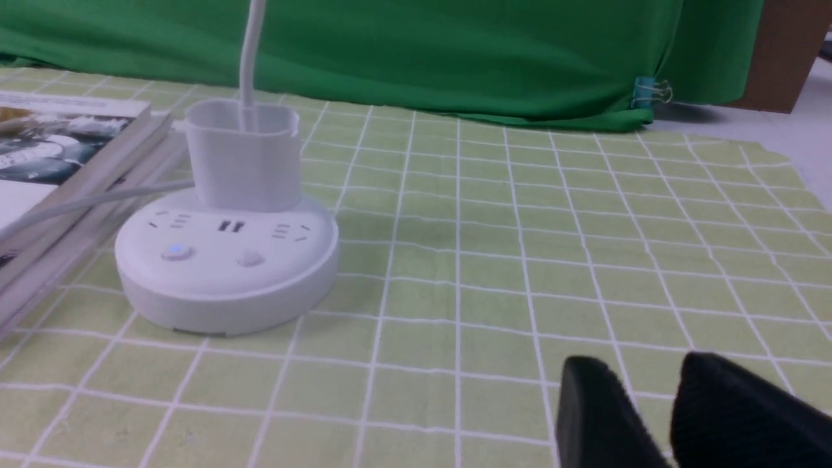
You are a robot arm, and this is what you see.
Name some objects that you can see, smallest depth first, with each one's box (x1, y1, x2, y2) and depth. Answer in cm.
white round power strip: [115, 188, 339, 335], 34.1 cm
white power adapter: [115, 0, 339, 335], 35.9 cm
green cloth: [0, 0, 762, 131], 63.4 cm
teal binder clip: [630, 77, 673, 109], 64.7 cm
brown box: [725, 0, 832, 113], 69.6 cm

